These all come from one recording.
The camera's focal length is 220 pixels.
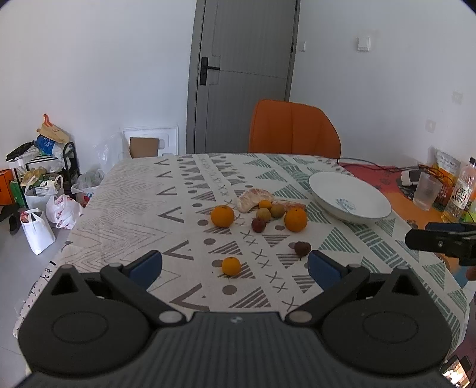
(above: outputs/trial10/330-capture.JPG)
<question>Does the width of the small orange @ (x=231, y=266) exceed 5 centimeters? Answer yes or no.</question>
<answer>No.</answer>
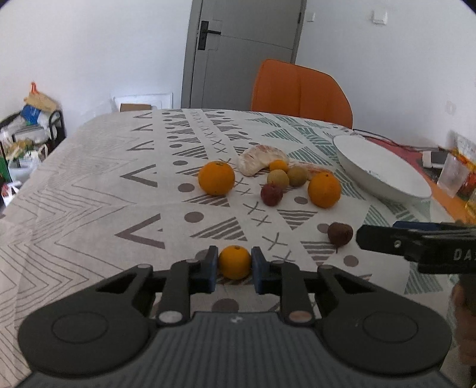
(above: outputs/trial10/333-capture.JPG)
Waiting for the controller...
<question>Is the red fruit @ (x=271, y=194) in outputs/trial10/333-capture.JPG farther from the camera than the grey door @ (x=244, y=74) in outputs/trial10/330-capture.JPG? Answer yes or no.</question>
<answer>No.</answer>
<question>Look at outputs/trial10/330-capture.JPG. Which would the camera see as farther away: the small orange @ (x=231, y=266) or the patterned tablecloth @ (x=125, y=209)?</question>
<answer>patterned tablecloth</answer>
